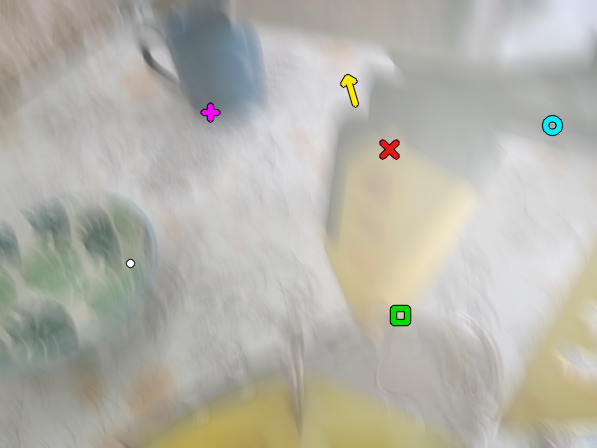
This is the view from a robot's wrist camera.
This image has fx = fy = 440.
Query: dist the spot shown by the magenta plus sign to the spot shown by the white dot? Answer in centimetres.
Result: About 21.2 cm.
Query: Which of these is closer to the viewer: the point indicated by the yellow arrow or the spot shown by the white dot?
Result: The spot shown by the white dot.
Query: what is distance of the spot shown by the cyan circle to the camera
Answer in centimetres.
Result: About 12.3 cm.
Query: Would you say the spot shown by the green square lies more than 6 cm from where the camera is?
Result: Yep.
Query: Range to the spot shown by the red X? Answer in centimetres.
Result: About 11.5 cm.
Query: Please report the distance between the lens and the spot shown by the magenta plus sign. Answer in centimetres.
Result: About 44.8 cm.
